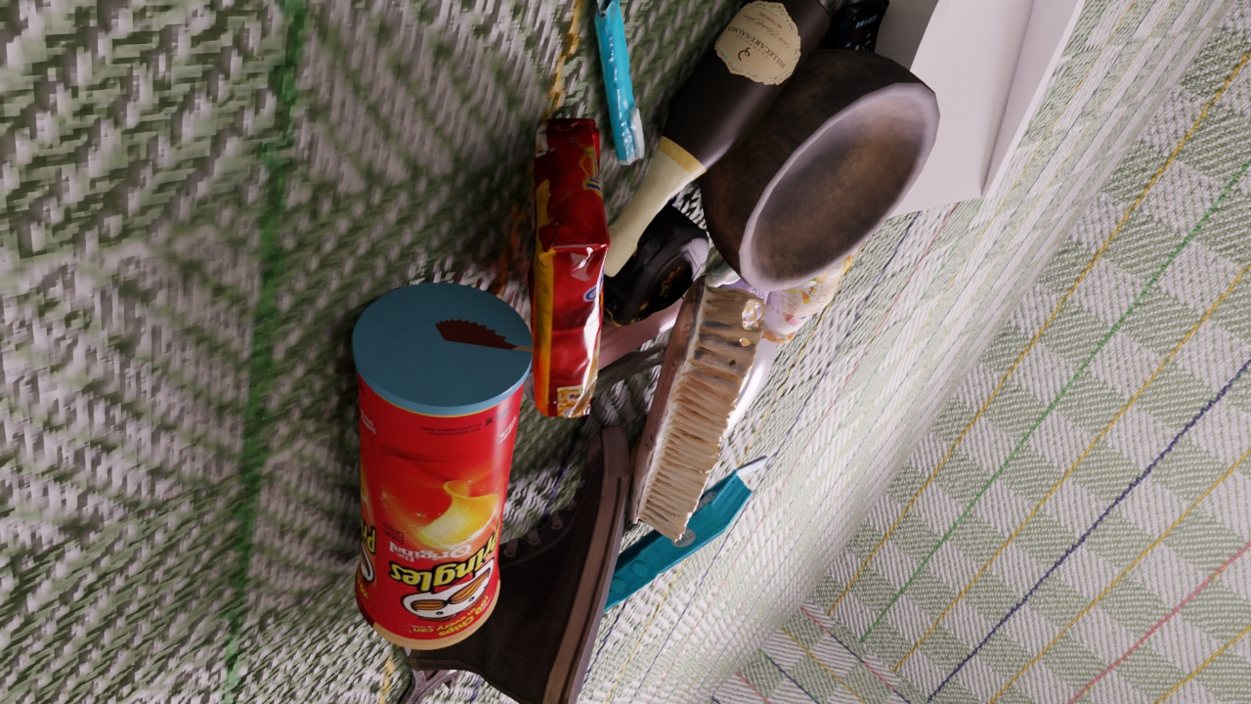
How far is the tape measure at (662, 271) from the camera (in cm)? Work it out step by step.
Edges: (690, 218), (605, 322)
True size parallel to the image plane ≈ 8.4 cm
Size in the image = √((690 − 605)² + (322 − 218)²) = 134 px
Focal length ≈ 900 px
Distance = focal length × true size / size in the image = 900 × 8.4 / 134 = 56.4 cm
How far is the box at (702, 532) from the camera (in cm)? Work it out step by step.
Edges: (605, 607), (767, 458)
True size parallel to the image plane ≈ 22.2 cm
Size in the image = √((767 − 605)² + (607 − 458)²) = 220 px
Distance = focal length × true size / size in the image = 900 × 22.2 / 220 = 90.8 cm
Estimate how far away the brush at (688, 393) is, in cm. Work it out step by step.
Edges: (735, 286), (647, 525)
True size parallel to the image plane ≈ 18.2 cm
Size in the image = √((735 − 647)² + (525 − 286)²) = 255 px
Distance = focal length × true size / size in the image = 900 × 18.2 / 255 = 64.2 cm
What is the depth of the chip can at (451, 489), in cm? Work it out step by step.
Edges: (439, 283), (439, 648)
True size parallel to the image plane ≈ 19.6 cm
Size in the image = 648 − 283 = 365 px
Distance = focal length × true size / size in the image = 900 × 19.6 / 365 = 48.3 cm
